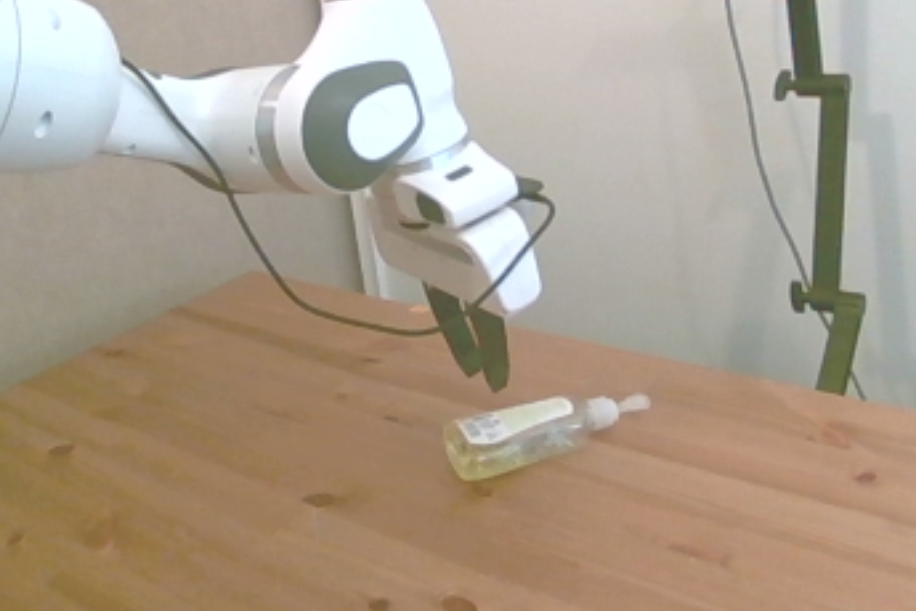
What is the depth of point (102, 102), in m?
0.57
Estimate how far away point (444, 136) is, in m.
0.79
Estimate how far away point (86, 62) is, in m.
0.56
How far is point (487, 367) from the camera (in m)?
0.86
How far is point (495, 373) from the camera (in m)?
0.87
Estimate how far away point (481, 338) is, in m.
0.85
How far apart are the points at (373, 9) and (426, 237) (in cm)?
20.0
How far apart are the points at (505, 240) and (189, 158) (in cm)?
23.8
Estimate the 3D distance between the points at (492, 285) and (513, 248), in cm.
3.1
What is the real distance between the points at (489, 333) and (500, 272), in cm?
10.5
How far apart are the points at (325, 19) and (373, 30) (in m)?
0.04
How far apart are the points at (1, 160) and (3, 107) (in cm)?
3.7
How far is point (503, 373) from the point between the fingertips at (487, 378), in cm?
2.7
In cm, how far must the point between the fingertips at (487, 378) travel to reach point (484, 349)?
5.4
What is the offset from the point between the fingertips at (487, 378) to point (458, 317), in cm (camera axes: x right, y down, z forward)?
-2.5, -5.3, -0.7
